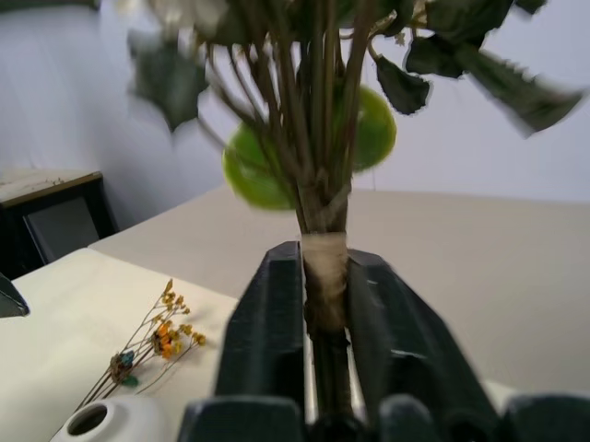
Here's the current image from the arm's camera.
**Question:** How far do you reckon the taped stem at (324, 277) is from the surface at (492, 93)?
[A] 25 mm [B] 15 mm [C] 42 mm [D] 70 mm
**Answer:** D

**Question:** How far do you reckon the surface at (79, 415) is from the surface at (302, 401)?
[A] 100 mm [B] 187 mm [C] 54 mm [D] 350 mm
**Answer:** B

**Question:** How far do you reckon the surface at (124, 237) is from the surface at (246, 394)?
[A] 742 mm [B] 1122 mm
**Answer:** A

**Question:** How far do you reckon the surface at (336, 322) is from the surface at (41, 235)?
[A] 826 mm [B] 1204 mm
**Answer:** B

**Question:** What distance separates the taped stem at (324, 277) from the camera?
[A] 23 mm [B] 90 mm [C] 46 mm [D] 12 mm
**Answer:** B

**Question:** Tell me if the surface at (124, 237) is nearer to the camera than 2000 mm.
[A] No [B] Yes
**Answer:** B

**Question:** Depth check: which is nearer the camera, the surface at (246, 394) or the surface at (79, 415)?
[A] the surface at (246, 394) [B] the surface at (79, 415)
**Answer:** A

**Question:** Along the optical axis, what's the offset from the surface at (336, 322) to the surface at (41, 235)?
[A] 954 mm [B] 1901 mm [C] 479 mm
**Answer:** A

